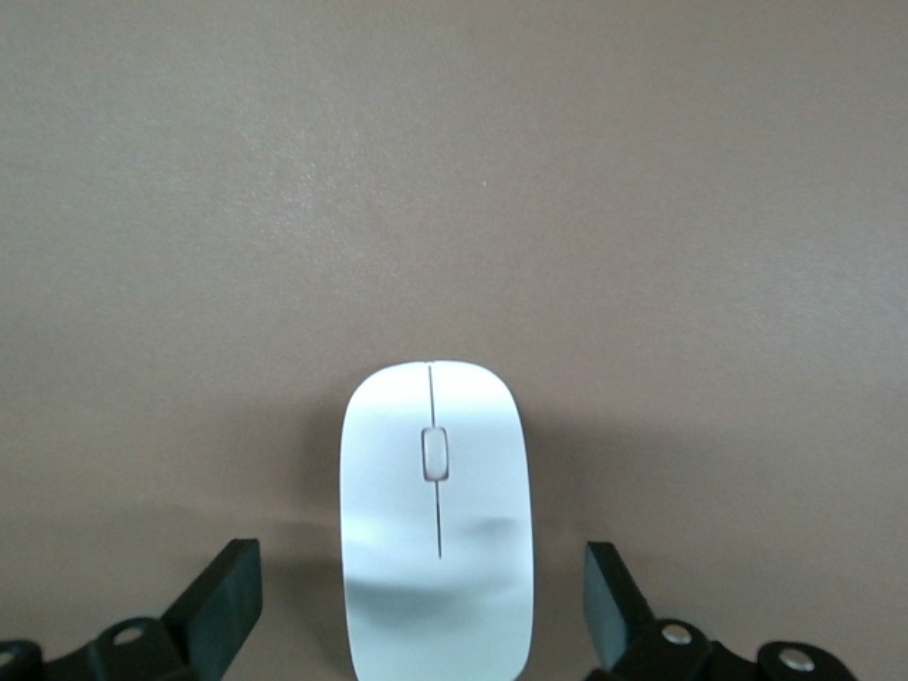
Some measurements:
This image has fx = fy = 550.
i need the depth for the mouse seen at (436, 514)
Round it.
Answer: It's 7 in away.
